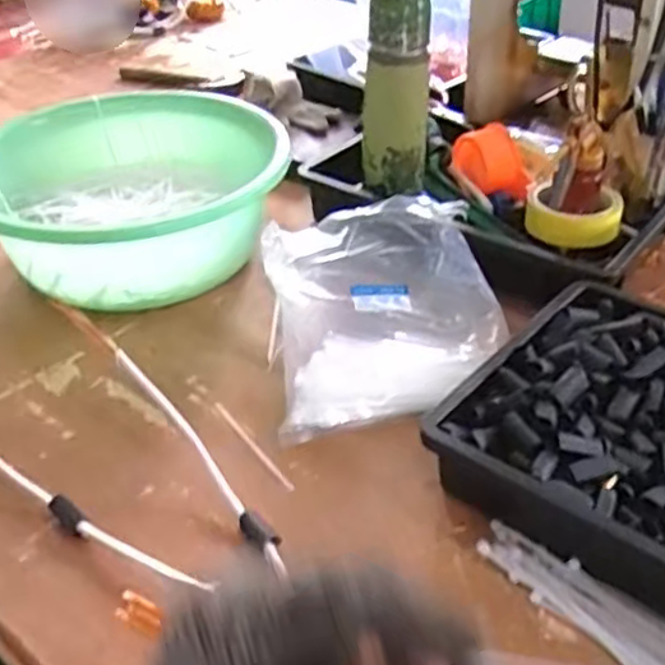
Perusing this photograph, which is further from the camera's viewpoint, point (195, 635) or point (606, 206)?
point (606, 206)

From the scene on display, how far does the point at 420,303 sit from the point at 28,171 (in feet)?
1.60

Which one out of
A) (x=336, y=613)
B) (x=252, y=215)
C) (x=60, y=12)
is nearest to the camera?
(x=336, y=613)

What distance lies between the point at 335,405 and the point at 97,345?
0.24m

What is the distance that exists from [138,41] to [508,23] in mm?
767

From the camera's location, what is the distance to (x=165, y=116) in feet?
2.98

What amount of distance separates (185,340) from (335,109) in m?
0.46

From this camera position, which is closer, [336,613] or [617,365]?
[336,613]

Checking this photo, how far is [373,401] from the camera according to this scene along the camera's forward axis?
2.094ft

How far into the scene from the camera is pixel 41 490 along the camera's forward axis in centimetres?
59.5

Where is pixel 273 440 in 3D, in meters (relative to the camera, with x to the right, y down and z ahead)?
(-0.045, 0.085, 0.632)

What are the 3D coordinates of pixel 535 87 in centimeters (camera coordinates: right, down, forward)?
(29.5, -35.6, 113.9)

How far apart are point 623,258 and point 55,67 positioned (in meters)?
1.02

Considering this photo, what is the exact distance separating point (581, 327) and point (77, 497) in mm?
409

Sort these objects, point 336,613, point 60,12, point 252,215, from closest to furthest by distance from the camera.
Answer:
1. point 336,613
2. point 252,215
3. point 60,12

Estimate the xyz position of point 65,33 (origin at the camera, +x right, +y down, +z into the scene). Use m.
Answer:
(-0.508, -0.570, 1.541)

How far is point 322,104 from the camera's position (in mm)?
1086

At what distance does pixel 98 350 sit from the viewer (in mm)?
736

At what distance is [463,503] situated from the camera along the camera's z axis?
0.58 metres

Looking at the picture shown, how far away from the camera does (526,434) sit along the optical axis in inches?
21.42

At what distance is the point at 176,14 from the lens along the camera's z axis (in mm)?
1483

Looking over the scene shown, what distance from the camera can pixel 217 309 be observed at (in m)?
0.79

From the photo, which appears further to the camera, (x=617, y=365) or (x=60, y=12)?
(x=60, y=12)
